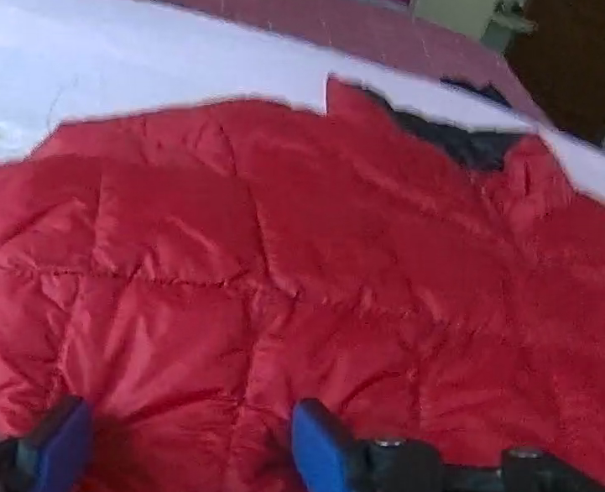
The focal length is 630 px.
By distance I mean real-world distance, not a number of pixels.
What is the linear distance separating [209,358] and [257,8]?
55.14 inches

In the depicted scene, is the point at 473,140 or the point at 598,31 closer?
the point at 473,140

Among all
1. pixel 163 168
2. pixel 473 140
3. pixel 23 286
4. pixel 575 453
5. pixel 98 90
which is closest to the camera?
pixel 23 286

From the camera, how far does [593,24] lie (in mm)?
2630

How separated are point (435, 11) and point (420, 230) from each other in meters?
2.191

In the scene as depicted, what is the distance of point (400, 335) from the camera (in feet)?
0.679

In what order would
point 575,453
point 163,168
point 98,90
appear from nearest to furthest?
point 575,453 → point 163,168 → point 98,90

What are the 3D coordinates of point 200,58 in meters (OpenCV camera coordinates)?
(-0.064, -0.123, 0.396)

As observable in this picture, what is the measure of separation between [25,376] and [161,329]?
0.040 meters

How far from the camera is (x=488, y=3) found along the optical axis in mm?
2220

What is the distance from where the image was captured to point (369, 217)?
0.836 ft

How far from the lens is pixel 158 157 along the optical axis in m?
0.244

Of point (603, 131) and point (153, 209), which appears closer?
point (153, 209)

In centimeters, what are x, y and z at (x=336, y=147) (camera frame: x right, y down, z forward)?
(1.6, -4.6, 29.2)

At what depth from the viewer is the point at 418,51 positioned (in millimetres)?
1560

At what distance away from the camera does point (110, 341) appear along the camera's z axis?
161 millimetres

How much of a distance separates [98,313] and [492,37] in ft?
8.923

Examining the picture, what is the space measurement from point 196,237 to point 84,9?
29.1 centimetres

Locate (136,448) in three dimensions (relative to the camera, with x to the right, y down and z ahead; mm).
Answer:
(-41, 51, 148)

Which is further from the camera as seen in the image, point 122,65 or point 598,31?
point 598,31

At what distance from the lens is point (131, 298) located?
6.81 inches

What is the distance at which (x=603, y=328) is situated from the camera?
26.9cm

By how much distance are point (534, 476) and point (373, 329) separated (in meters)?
0.112
